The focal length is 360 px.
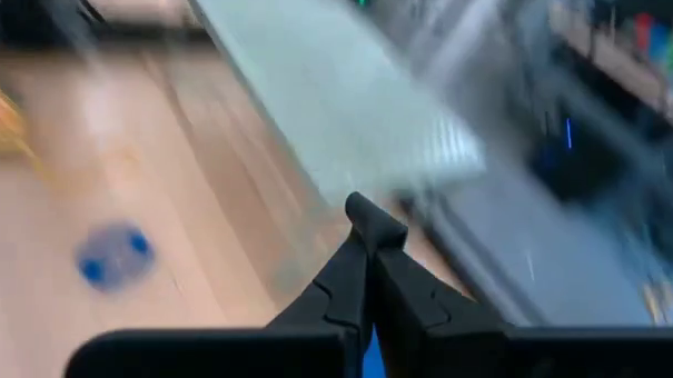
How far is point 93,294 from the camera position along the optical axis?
0.296 metres

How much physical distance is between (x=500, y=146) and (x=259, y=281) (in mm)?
2747

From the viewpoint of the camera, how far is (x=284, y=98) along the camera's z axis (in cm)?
31.2

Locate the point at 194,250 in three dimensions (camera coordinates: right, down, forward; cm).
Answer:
(-14.1, 6.1, 35.6)

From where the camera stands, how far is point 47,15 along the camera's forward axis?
1.389 feet

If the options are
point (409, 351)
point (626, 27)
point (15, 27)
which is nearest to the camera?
point (409, 351)

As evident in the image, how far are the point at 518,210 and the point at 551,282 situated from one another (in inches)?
19.76

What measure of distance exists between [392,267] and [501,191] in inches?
98.60

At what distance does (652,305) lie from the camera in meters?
2.236

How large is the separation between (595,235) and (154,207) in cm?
293.7

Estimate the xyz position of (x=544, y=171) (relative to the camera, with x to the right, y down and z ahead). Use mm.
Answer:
(1577, -131, 2732)

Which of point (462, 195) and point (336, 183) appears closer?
point (336, 183)

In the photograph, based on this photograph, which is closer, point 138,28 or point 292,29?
point 292,29

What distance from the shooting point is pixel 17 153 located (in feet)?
1.122

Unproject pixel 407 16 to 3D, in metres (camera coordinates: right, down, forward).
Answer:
(0.662, -1.611, 3.367)

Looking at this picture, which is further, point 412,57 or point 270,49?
point 412,57

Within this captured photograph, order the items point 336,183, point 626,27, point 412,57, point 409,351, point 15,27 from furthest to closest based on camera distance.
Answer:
1. point 412,57
2. point 626,27
3. point 15,27
4. point 336,183
5. point 409,351

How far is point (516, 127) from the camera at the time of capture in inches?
115.92

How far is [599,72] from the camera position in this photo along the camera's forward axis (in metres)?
2.434

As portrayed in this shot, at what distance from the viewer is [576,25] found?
2.492m

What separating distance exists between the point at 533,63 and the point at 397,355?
3.254 metres

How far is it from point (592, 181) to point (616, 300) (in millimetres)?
844

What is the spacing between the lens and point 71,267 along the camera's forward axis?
302 millimetres
